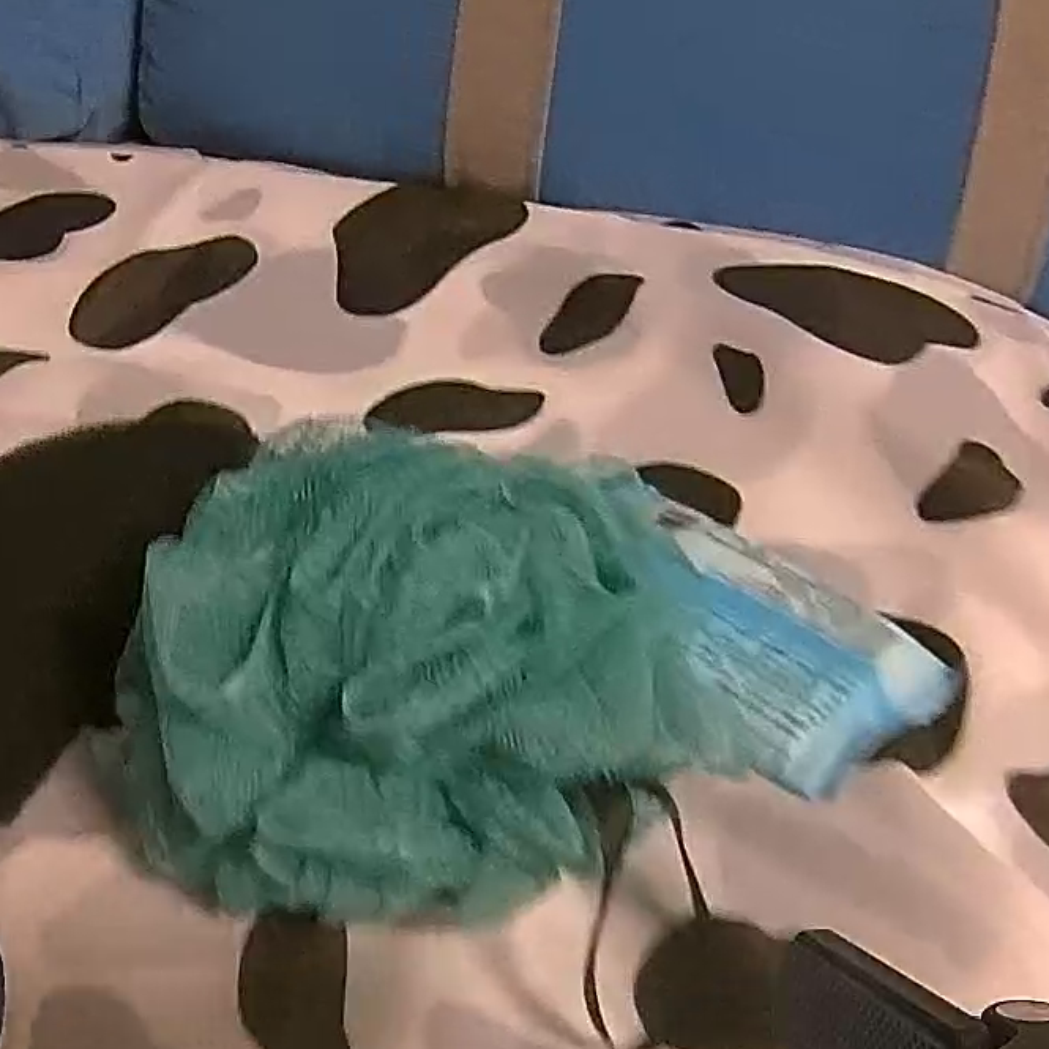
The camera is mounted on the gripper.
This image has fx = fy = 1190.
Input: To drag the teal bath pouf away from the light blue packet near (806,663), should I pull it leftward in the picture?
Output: Yes
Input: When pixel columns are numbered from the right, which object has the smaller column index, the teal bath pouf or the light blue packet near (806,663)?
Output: The light blue packet
